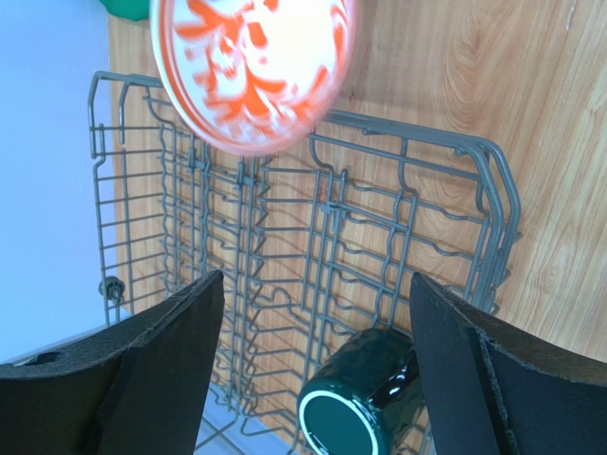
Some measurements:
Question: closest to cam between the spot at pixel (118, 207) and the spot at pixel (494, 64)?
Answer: The spot at pixel (494, 64)

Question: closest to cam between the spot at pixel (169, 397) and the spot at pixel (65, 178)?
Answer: The spot at pixel (169, 397)

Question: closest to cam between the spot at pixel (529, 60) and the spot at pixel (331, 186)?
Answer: The spot at pixel (529, 60)

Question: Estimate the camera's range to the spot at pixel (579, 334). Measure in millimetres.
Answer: ~270 mm

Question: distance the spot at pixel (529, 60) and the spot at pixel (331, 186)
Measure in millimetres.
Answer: ~182 mm

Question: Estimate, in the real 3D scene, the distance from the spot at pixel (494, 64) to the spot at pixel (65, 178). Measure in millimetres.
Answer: ~589 mm

